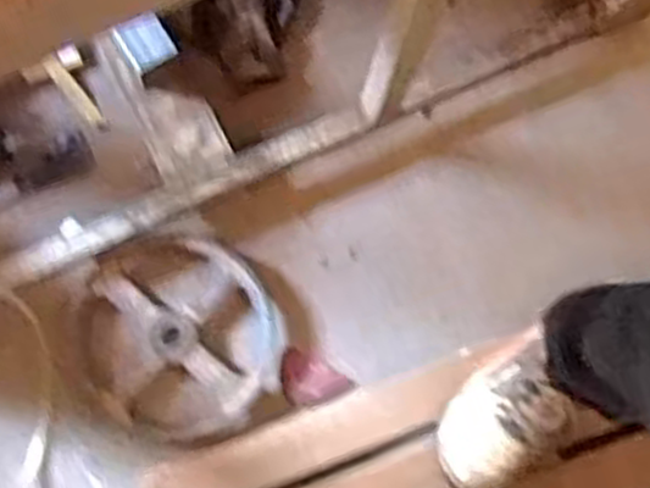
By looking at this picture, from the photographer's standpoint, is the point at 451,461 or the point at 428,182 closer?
the point at 451,461

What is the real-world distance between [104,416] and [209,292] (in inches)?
8.16

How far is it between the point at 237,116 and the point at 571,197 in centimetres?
47.4

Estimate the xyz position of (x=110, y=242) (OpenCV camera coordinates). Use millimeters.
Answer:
(-276, -2, 1206)

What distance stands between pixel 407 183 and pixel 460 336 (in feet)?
0.713

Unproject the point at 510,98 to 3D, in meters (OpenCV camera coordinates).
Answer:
(0.252, -0.199, 1.328)

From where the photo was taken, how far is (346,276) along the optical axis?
1.296m

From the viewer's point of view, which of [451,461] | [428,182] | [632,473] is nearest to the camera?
[451,461]

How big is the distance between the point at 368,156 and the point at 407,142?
58 mm

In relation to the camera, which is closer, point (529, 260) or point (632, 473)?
point (632, 473)

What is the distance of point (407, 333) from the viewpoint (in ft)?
4.275

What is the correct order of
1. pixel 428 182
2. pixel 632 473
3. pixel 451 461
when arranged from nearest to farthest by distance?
pixel 451 461 < pixel 632 473 < pixel 428 182

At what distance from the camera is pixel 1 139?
1236 millimetres

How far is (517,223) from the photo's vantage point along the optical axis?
134.4 centimetres

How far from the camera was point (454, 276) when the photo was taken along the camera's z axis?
1.326m

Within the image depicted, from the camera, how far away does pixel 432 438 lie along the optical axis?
1.137m

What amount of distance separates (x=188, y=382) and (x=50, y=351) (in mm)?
181

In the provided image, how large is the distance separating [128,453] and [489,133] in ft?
2.118

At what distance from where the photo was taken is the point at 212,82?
1.255 meters

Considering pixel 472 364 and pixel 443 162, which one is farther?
pixel 443 162

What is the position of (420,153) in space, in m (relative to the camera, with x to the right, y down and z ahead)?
(0.129, -0.124, 1.314)

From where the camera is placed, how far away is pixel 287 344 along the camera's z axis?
1255 millimetres

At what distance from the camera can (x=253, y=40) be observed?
4.138 ft
